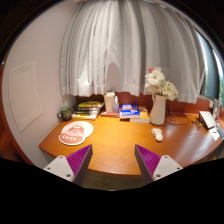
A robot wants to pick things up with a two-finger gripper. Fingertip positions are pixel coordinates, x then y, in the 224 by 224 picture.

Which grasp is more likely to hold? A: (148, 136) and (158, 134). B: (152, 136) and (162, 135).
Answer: B

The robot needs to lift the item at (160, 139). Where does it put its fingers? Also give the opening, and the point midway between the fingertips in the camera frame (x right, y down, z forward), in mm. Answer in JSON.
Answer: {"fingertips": [[151, 136], [163, 135]], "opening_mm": 90, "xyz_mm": [274, 145, 460]}

